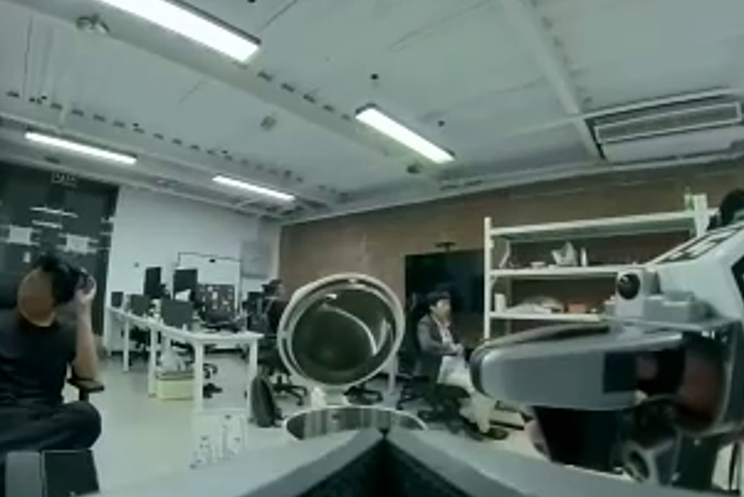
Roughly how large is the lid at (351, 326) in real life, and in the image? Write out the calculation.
Real size ≈ 13.2 cm
Endpoints: (280, 355), (400, 307)
Size in pixels = √((400 - 280)² + (355 - 307)²) = 129 px
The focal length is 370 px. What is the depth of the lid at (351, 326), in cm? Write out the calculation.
Depth = focal length · real size / size in pixels = 370 · 13.2 / 129 = 37.9 cm
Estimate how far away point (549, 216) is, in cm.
395.4
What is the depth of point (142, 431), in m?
2.408
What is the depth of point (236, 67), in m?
2.649
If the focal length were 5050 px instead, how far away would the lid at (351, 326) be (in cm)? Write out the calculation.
Depth = focal length · real size / size in pixels = 5050 · 13.2 / 129 = 516.7 cm
